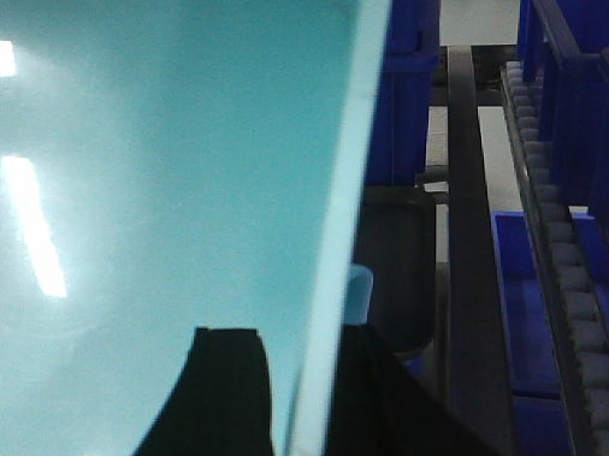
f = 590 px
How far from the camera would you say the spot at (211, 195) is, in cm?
Roughly 20.3 cm.
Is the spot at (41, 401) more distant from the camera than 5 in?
Yes
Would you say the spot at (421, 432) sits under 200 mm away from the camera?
Yes
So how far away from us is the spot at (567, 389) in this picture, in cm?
Close to 49.1 cm.
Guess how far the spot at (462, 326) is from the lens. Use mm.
476 mm from the camera.
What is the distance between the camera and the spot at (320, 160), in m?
Approximately 0.203 m.
